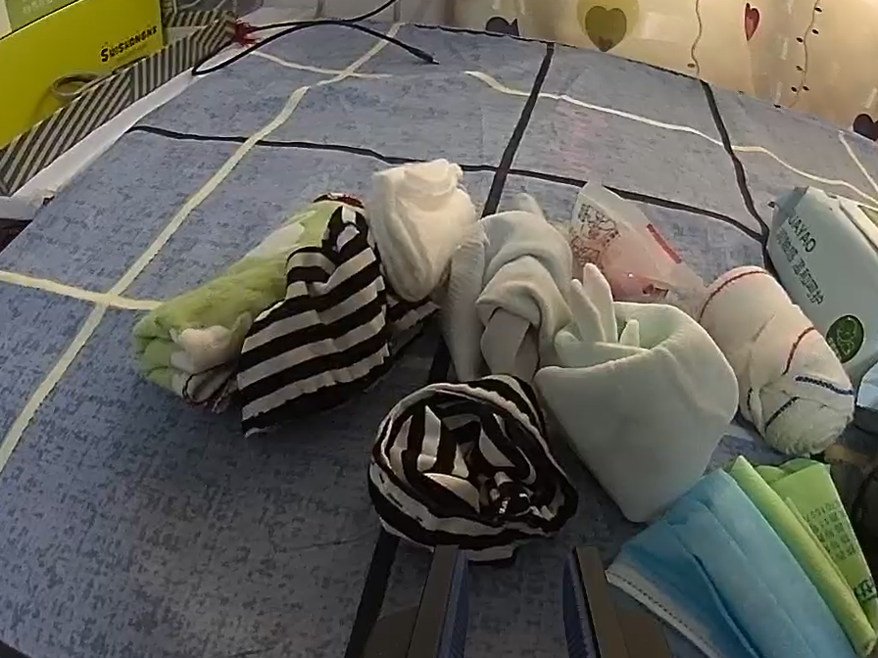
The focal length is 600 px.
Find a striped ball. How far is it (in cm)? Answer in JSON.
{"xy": [470, 473], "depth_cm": 17.9}
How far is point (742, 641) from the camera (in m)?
0.155
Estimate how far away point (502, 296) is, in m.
0.199
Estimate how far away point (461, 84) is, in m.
0.421
